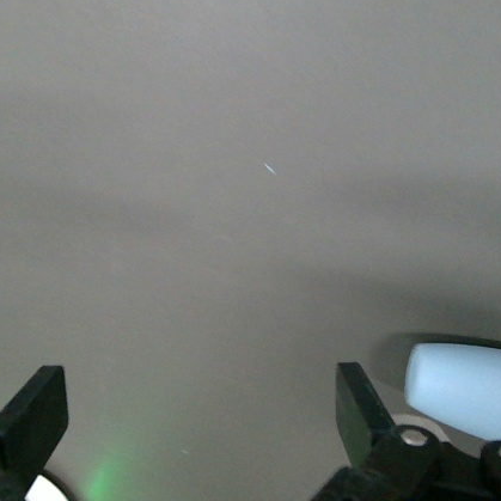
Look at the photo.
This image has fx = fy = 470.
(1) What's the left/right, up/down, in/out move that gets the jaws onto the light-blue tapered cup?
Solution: In the tool frame, the light-blue tapered cup is offset from the fingertips by 8.2 inches right, 3.4 inches down and 7.0 inches forward.
